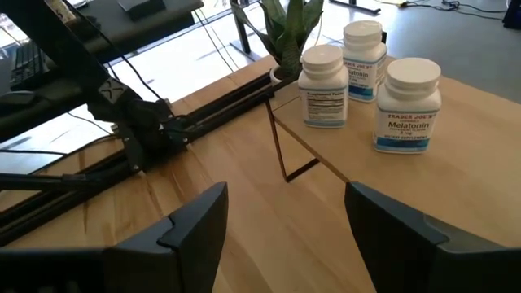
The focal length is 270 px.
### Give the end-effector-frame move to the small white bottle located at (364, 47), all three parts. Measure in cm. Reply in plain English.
The move that takes the tool tip to the small white bottle located at (364, 47), in its own frame, is 9.2 cm right, 5.7 cm up and 19.9 cm forward.

